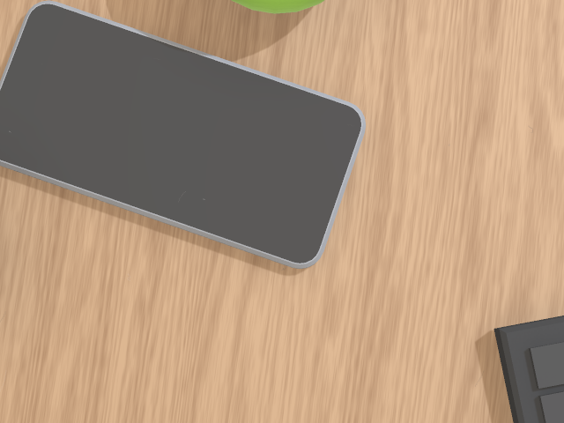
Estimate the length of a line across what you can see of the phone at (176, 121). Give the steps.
Real span ≈ 7.2 cm
Endpoints: (144, 216), (201, 51)
Span in pixels = sqrt((201 - 144)^2 + (216 - 51)^2) = 175 px
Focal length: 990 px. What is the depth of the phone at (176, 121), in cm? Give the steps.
Distance = focal length * real span / span in pixels = 990 * 7.2 / 175 = 40.7 cm
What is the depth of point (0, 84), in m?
0.413
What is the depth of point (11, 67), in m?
0.412
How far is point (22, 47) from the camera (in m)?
0.413
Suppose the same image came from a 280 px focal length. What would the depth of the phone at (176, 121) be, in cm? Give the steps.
Distance = focal length * real span / span in pixels = 280 * 7.2 / 175 = 11.5 cm
